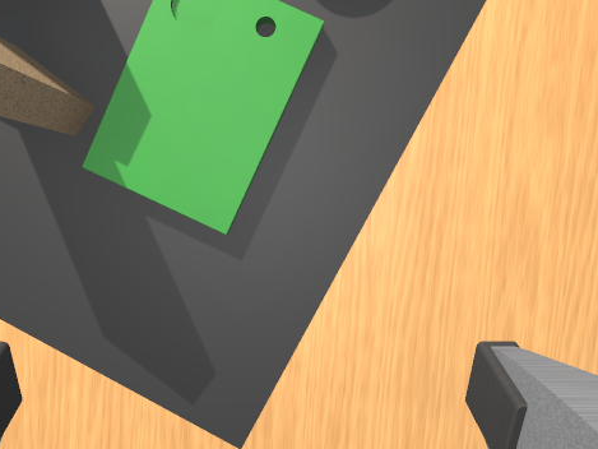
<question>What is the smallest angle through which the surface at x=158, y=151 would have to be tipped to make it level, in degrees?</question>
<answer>approximately 0°</answer>
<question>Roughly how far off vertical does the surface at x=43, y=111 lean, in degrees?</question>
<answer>approximately 0°</answer>
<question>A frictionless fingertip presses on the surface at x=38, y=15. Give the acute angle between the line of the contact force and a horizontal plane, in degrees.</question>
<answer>approximately 90°</answer>
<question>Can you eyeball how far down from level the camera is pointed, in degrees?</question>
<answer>approximately 86°</answer>
